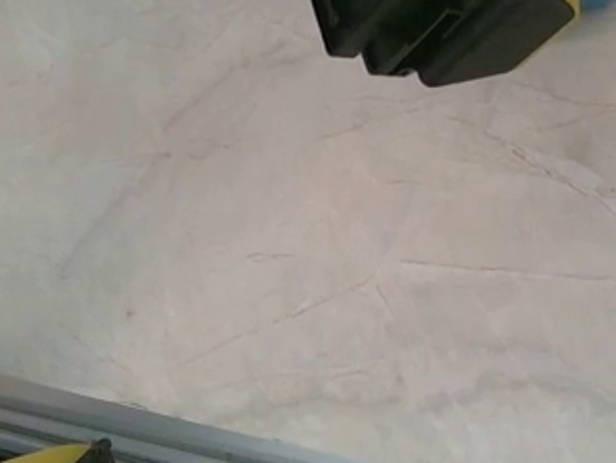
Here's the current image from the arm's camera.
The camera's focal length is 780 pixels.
is point (110, 124) nearer to camera compared to point (372, 338)
no
camera to point (511, 267) distance pls
Answer in a sentence.
That's 0.328 m.
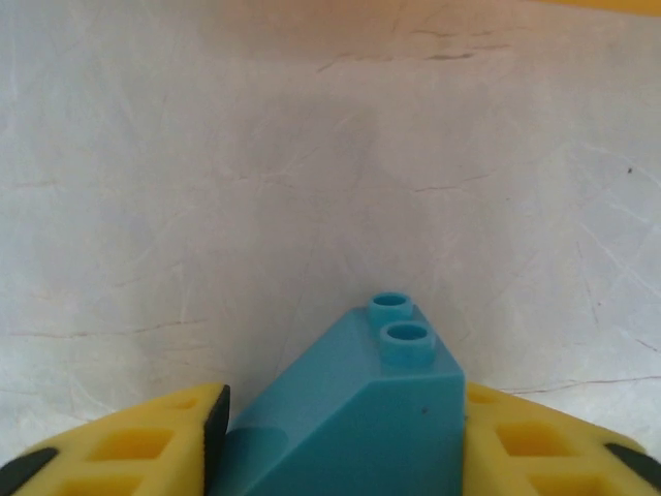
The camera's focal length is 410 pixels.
is point (363, 429) nearer to camera compared to point (629, 367)
yes
camera to point (85, 22) distance pls
Answer in a sentence.
That's 0.078 m.
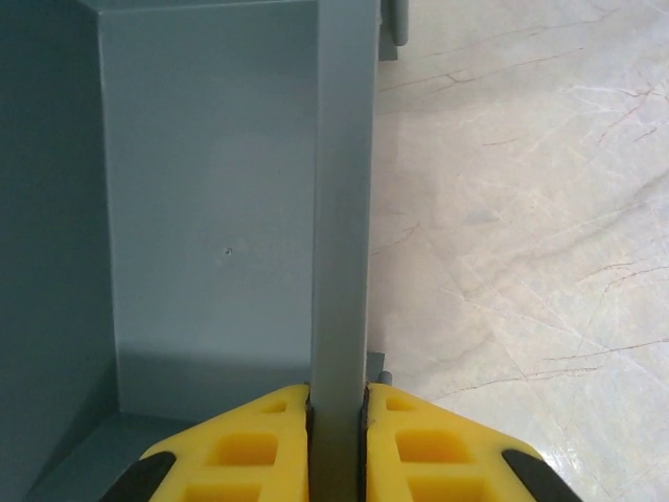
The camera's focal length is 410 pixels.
is point (351, 131) nearer to camera compared to point (130, 30)
yes
camera to point (638, 414) distance pls
Answer in a sentence.
That's 0.178 m.
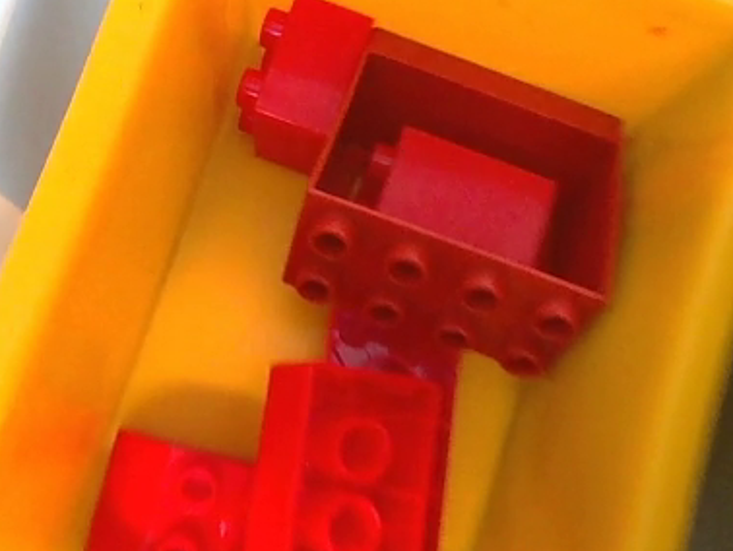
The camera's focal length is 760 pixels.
camera to point (650, 227) distance pls
Answer in a sentence.
That's 0.156 m.
